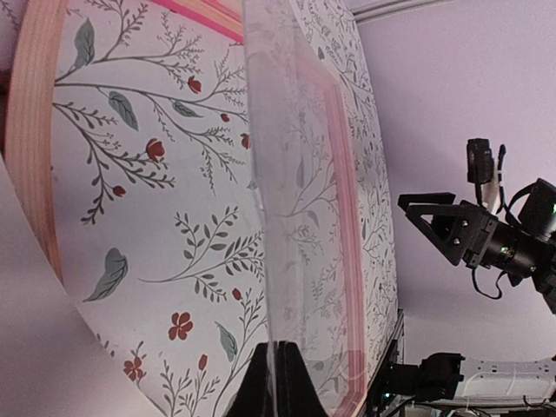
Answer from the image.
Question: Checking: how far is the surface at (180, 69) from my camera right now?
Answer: 15.7 centimetres.

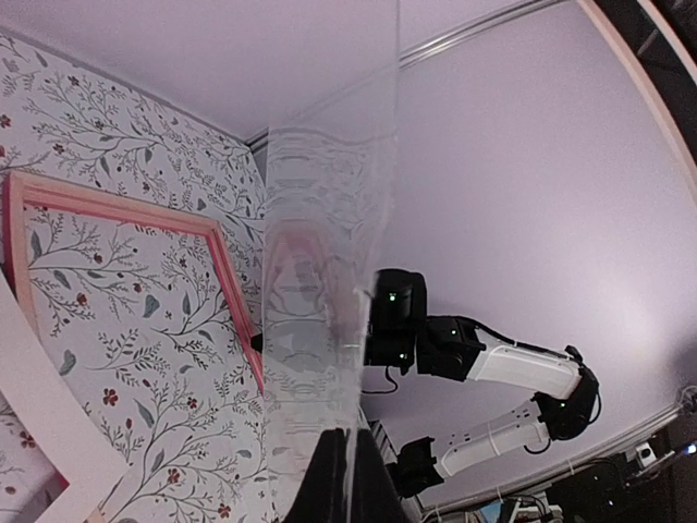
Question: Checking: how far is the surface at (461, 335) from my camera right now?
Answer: 45.5 centimetres.

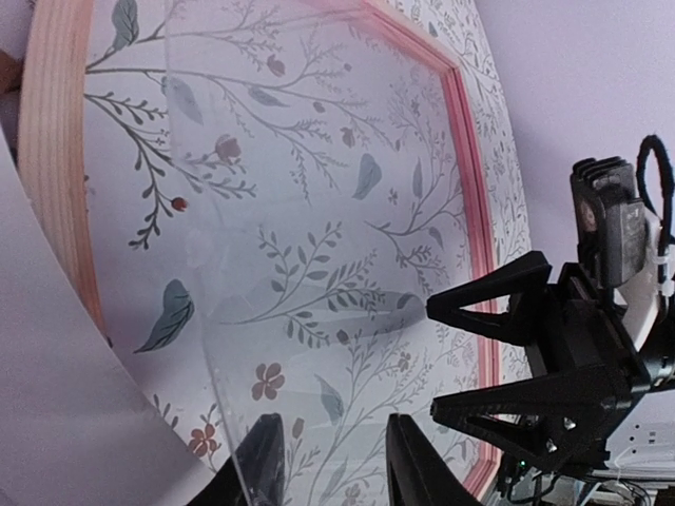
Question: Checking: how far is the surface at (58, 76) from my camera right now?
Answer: 6.8 centimetres.

